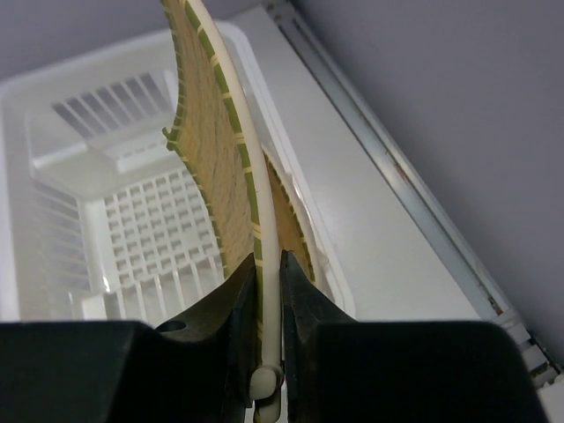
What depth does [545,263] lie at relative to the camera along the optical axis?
369 millimetres

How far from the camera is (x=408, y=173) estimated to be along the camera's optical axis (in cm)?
50.9

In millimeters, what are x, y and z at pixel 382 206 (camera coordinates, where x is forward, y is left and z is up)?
(477, -136, 10)

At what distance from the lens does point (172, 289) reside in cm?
44.8

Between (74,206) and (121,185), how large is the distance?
0.065m

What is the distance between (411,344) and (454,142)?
1.439 ft

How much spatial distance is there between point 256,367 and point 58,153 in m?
0.414

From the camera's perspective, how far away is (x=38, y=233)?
15.12 inches

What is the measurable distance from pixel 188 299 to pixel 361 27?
1.428ft

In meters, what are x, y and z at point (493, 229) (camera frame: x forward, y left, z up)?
(0.421, -0.255, -0.019)

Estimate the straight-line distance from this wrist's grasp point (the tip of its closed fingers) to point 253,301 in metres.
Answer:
0.036

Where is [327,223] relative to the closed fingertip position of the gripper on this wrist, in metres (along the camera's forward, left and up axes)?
(0.325, -0.064, 0.006)

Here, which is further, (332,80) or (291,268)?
(332,80)

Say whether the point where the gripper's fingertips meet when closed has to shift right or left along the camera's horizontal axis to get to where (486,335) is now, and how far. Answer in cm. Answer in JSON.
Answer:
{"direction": "right", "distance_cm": 2.5}

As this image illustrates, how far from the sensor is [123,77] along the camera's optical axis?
43.0 cm

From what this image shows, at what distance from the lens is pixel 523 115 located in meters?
0.309

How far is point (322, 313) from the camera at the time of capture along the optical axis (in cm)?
8.4

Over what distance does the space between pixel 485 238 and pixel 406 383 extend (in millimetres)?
480

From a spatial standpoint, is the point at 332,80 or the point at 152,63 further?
the point at 332,80

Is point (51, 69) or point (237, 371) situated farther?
point (51, 69)

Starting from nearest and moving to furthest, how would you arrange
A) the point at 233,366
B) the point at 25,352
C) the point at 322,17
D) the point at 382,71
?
the point at 25,352, the point at 233,366, the point at 382,71, the point at 322,17

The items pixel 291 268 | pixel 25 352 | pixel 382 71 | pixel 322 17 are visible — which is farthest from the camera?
pixel 322 17

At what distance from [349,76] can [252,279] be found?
0.534 meters

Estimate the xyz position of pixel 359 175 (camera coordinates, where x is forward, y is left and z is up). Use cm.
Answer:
(49.5, -10.7, 5.4)

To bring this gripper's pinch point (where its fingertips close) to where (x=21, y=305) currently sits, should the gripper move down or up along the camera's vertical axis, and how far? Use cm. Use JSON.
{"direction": "down", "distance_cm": 6.6}

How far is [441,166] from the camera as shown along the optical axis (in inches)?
18.10

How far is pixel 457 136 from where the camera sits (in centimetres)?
40.4
